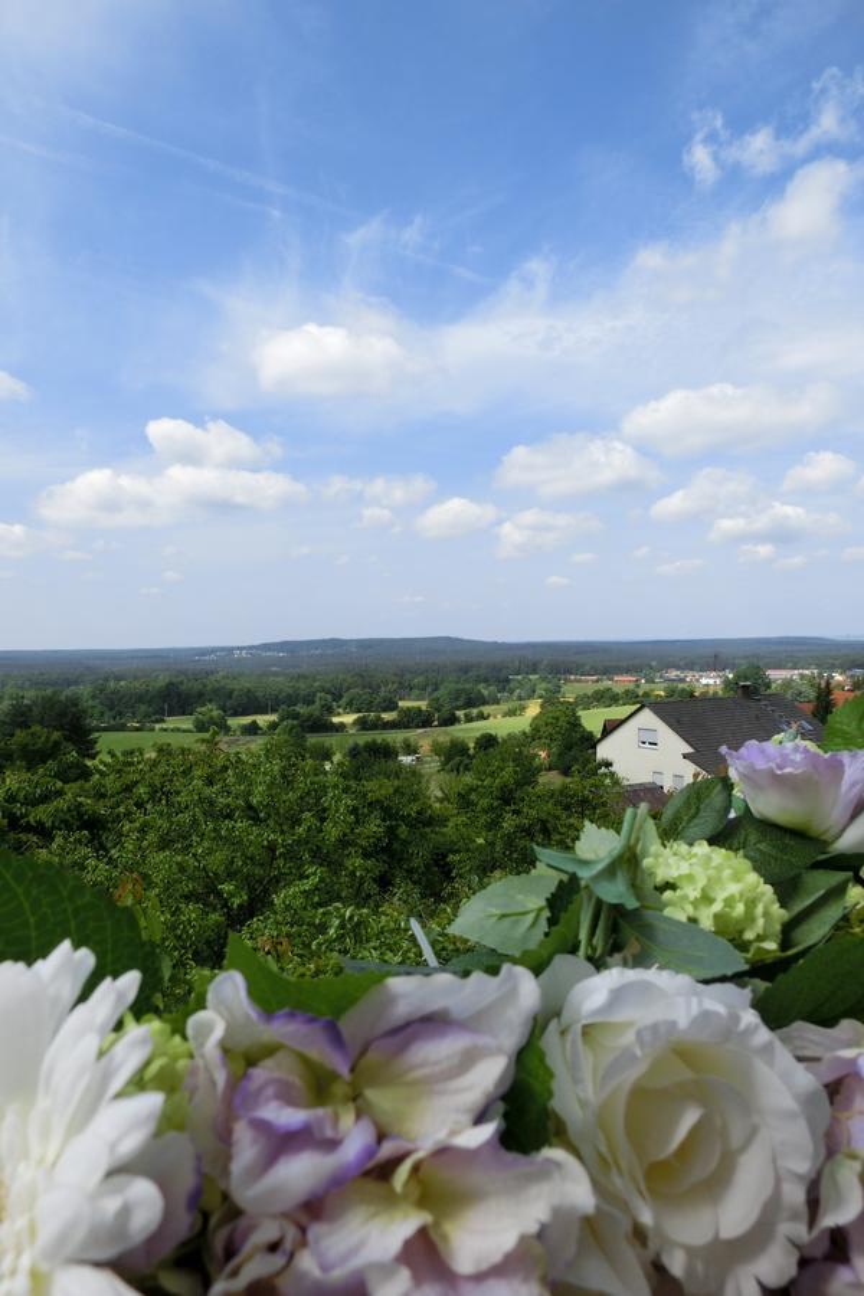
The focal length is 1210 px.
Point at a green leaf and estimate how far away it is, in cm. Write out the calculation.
Location: (295, 988)
Edge pixels: (226, 968), (360, 998)
Size in pixels = √((360 - 226)² + (998 - 968)²) = 137 px
Actual size ≈ 4.0 cm
Depth = focal length × actual size / size in pixels = 1210 × 4.0 / 137 = 35.3 cm
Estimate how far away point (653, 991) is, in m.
0.35
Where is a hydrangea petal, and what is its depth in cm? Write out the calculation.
Location: (428, 1079)
Edge pixels: (357, 1095), (509, 1062)
Size in pixels = √((509 - 357)² + (1095 - 1062)²) = 156 px
Actual size ≈ 4.5 cm
Depth = focal length × actual size / size in pixels = 1210 × 4.5 / 156 = 34.9 cm
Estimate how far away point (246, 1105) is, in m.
0.35
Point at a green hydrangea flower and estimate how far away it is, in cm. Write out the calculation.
Location: (717, 894)
Edge pixels: (653, 850), (779, 938)
Size in pixels = √((779 - 653)² + (938 - 850)²) = 154 px
Actual size ≈ 4.6 cm
Depth = focal length × actual size / size in pixels = 1210 × 4.6 / 154 = 36.1 cm
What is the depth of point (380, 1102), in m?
0.35
